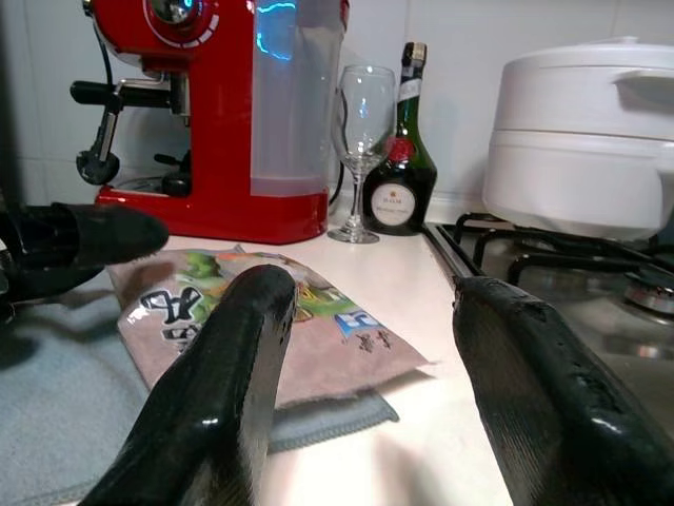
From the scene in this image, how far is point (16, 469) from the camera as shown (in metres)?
0.14

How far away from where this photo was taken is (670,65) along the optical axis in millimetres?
369

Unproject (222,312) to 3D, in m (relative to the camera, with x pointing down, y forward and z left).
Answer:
(0.012, 0.075, 0.020)

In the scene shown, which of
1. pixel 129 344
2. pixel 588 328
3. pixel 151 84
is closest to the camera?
pixel 129 344

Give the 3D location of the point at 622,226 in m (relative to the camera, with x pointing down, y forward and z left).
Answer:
(-0.019, 0.411, -0.280)

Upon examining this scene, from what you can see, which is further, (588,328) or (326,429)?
(588,328)

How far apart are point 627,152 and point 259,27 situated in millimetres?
375

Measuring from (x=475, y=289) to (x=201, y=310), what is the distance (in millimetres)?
175

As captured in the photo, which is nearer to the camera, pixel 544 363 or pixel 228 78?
pixel 544 363

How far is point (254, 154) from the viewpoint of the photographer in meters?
0.46

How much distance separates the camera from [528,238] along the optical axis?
0.48m

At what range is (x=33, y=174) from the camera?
0.71 metres

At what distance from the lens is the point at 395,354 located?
0.648ft

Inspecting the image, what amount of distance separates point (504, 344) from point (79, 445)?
15.7 centimetres

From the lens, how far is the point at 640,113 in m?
0.38

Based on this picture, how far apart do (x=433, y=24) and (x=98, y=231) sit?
582 mm

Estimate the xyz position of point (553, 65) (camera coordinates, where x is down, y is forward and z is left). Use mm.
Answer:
(-176, 413, -213)

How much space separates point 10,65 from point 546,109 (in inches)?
30.54

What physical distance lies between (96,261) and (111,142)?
1.122 feet

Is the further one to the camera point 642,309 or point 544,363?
point 642,309

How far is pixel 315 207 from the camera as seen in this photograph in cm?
51.7

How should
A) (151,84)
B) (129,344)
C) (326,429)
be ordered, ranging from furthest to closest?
(151,84), (129,344), (326,429)

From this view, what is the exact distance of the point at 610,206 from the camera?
1.334 ft
